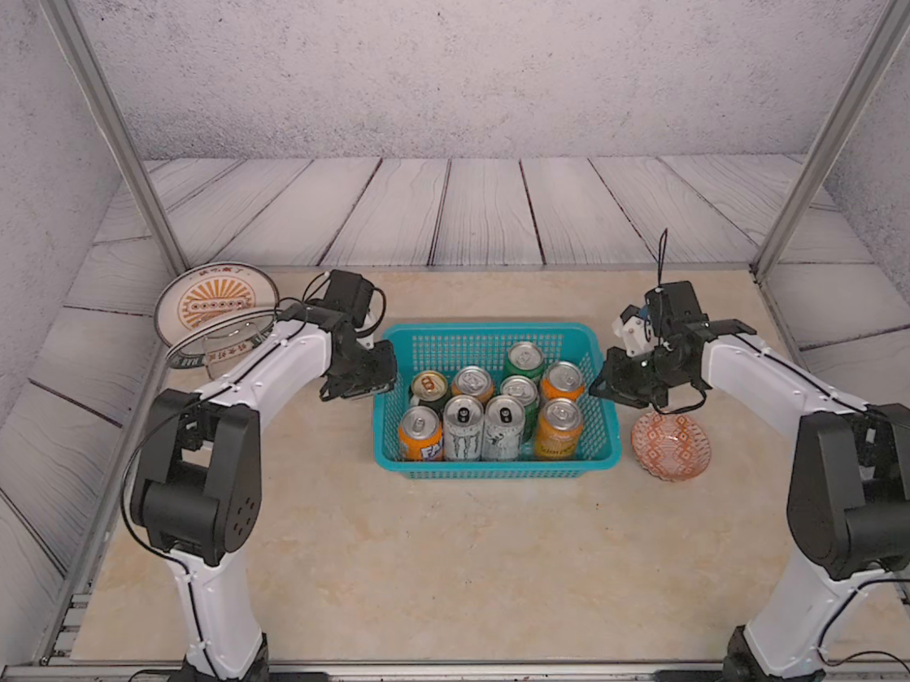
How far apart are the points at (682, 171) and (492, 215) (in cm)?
34.8
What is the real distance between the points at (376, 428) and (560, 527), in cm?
30.9
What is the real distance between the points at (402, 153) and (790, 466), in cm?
76.9
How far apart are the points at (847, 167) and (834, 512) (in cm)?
75.8
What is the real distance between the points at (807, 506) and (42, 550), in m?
0.930
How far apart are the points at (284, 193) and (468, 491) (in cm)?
62.8
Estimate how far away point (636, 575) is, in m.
0.856
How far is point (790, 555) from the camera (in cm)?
56.6
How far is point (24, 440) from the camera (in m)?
0.803
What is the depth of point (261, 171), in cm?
109.8
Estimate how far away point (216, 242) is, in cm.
122.6
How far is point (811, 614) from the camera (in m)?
0.562
